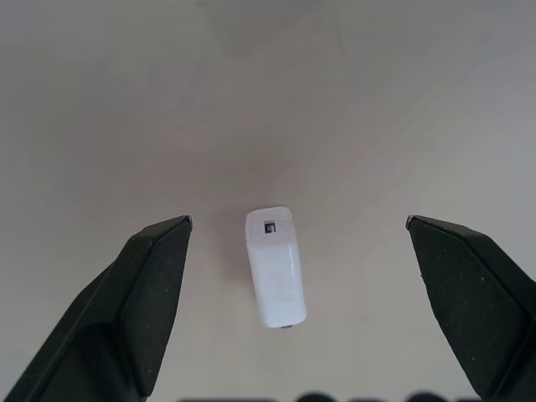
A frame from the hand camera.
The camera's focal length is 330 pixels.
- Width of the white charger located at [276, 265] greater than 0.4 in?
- Yes
